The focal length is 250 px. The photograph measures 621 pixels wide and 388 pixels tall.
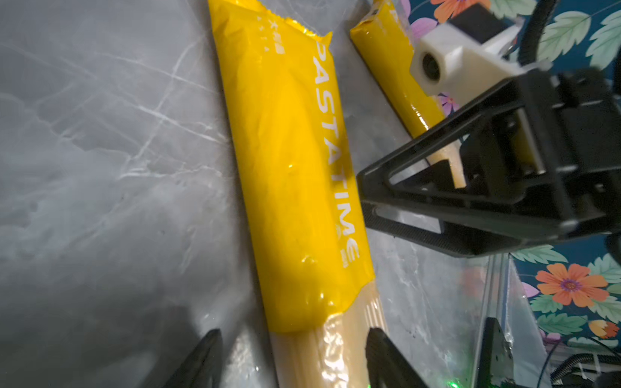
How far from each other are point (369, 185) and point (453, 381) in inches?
9.06

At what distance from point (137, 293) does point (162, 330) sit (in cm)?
1.7

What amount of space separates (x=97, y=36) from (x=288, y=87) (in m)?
0.081

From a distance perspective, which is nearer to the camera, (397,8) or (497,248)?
(497,248)

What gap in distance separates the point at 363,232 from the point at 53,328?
13.3cm

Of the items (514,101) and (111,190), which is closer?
(111,190)

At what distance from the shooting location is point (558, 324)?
20.00 inches

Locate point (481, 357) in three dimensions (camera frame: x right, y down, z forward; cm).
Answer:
(19.3, 17.3, 29.0)

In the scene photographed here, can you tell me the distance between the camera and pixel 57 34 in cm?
8.8

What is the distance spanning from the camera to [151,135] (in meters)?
0.104

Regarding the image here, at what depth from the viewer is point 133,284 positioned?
88 millimetres

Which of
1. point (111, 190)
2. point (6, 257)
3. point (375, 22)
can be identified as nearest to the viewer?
point (6, 257)

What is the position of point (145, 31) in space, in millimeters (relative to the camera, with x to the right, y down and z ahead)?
(-75, -69, 111)

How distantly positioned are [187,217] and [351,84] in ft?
0.601

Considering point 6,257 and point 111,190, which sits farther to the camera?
point 111,190

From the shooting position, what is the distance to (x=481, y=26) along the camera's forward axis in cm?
16.2

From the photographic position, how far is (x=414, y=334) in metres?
0.211

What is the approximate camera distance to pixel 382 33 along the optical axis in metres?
0.245

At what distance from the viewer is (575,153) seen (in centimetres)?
10.4

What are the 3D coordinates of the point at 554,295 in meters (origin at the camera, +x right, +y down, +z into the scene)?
(0.457, 0.179, 0.492)

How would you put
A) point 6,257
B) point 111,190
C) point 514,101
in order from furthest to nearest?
point 514,101
point 111,190
point 6,257

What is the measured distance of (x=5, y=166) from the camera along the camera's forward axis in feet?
0.237

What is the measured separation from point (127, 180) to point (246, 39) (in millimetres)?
82
